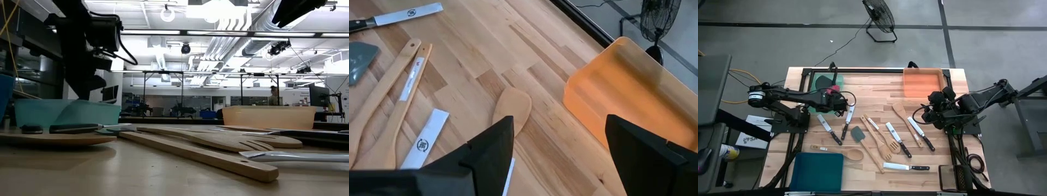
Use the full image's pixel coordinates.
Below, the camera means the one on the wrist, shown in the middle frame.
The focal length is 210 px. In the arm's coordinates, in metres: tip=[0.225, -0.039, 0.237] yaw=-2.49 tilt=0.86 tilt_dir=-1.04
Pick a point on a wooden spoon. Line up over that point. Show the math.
Wooden spoon: at (511, 107)
Going straight down, the gripper lands at: (529, 173)
Error right in the image ≈ -0.038 m
Error up in the image ≈ 0.111 m
Image right, in the arm's axes = (cos(yaw), sin(yaw)) = (cos(-2.49), sin(-2.49)) = (-0.795, -0.606)
Image up, in the arm's axes = (-sin(yaw), cos(yaw)) = (0.606, -0.795)
Move = error right × image right + error up × image up = -0.038 × (-0.795, -0.606) + 0.111 × (0.606, -0.795) = (0.097, -0.065) m
Target = tip + move = (0.225, -0.039) + (0.097, -0.065) = (0.322, -0.104) m
Distance to move = √(0.097² + (-0.065)²) = 0.117 m
Lined up before moving (within 0.02 m)? 0.117 ≥ 0.02, so no
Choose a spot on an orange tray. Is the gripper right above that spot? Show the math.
Orange tray: at (642, 106)
Going straight down, the gripper lands at: (529, 173)
Error right in the image ≈ 0.230 m
Error up in the image ≈ 0.133 m
Image right, in the arm's axes = (cos(yaw), sin(yaw)) = (cos(-2.49), sin(-2.49)) = (-0.795, -0.606)
Image up, in the arm's axes = (-sin(yaw), cos(yaw)) = (0.606, -0.795)
Move = error right × image right + error up × image up = 0.230 × (-0.795, -0.606) + 0.133 × (0.606, -0.795) = (-0.102, -0.245) m
Target = tip + move = (0.225, -0.039) + (-0.102, -0.245) = (0.123, -0.284) m
Distance to move = √((-0.102)² + (-0.245)²) = 0.265 m
Lined up (within 0.02 m)? 0.265 ≥ 0.02, so no
